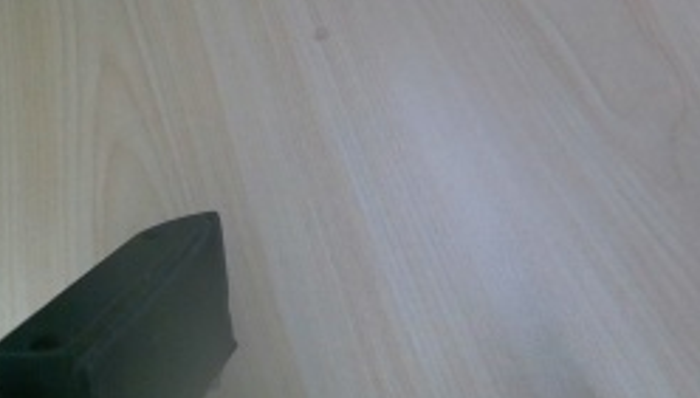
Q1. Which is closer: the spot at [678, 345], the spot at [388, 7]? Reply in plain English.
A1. The spot at [678, 345], by the look of it.

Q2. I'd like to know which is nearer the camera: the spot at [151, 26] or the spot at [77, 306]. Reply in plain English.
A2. The closer one is the spot at [77, 306].

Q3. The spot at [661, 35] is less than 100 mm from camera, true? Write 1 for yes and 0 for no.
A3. 0

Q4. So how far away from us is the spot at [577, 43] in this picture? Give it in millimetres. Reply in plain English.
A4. Close to 212 mm.

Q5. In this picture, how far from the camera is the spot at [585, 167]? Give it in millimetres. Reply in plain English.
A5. Roughly 188 mm.

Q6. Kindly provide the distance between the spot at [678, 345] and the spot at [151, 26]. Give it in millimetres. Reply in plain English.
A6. 220 mm or so.

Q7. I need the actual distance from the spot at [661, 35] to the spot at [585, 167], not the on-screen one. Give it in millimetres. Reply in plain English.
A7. About 64 mm apart.

